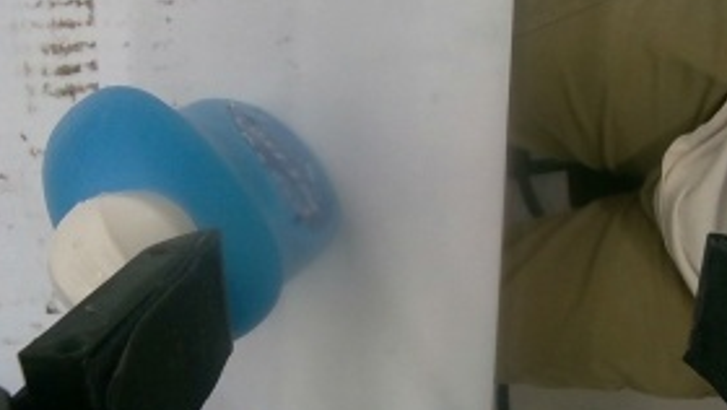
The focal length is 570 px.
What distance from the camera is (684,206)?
40.3cm

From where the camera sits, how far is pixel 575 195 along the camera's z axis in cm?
54.1

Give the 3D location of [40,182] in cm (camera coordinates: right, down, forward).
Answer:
(-17.9, -1.2, 32.6)

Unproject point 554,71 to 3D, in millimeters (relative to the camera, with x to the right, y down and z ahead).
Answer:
(152, -106, 440)

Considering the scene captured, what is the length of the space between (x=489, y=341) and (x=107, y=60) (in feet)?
0.866

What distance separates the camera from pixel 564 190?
54.9 centimetres

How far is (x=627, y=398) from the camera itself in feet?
3.038

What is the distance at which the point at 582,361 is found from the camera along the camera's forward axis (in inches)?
17.41

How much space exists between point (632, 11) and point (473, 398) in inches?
11.75

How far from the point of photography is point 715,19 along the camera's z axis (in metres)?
0.392

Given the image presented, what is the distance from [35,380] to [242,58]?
0.883 feet

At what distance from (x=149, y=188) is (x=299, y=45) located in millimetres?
183

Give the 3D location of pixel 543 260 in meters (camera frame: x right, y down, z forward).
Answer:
(0.153, 0.047, 0.466)

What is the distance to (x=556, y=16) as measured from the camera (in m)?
0.428

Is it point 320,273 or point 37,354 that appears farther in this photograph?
point 320,273

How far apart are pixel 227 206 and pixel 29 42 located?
230mm

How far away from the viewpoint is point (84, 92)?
31.8cm

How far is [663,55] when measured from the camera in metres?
0.403

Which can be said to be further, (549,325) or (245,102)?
(549,325)

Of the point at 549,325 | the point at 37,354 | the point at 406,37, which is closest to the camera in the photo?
the point at 37,354

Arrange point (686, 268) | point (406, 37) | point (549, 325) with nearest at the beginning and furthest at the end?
1. point (406, 37)
2. point (686, 268)
3. point (549, 325)

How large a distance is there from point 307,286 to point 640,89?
0.293 m

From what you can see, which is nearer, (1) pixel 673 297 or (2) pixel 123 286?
(2) pixel 123 286
